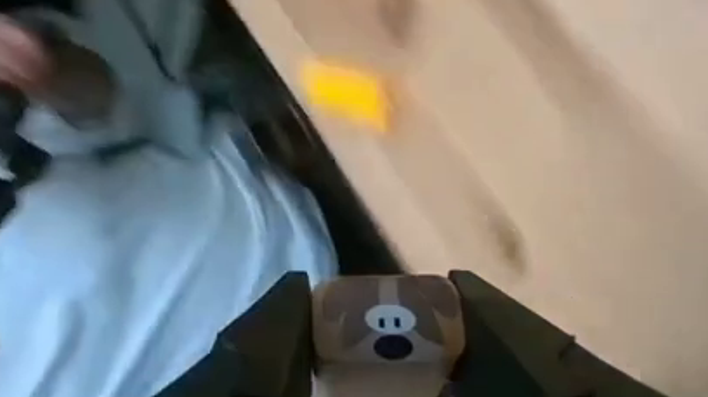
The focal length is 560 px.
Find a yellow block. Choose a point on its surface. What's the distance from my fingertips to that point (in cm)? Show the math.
Where the fingertips would meet: at (378, 292), depth: about 10.9 cm
Yellow block: at (346, 91), depth: about 35.6 cm
Ahead = object depth - fingertip depth = 35.6 - 10.9 = 24.7 cm
Right of the fingertips: about 0.3 cm
Down from the fingertips: about -8.6 cm
Straight-line distance = sqrt(ahead^2 + right^2 + down^2) = sqrt(24.7^2 + 0.3^2 + (-8.6)^2) = 26.2 cm
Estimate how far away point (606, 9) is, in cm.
23.2
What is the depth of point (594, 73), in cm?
24.3
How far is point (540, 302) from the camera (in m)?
0.30
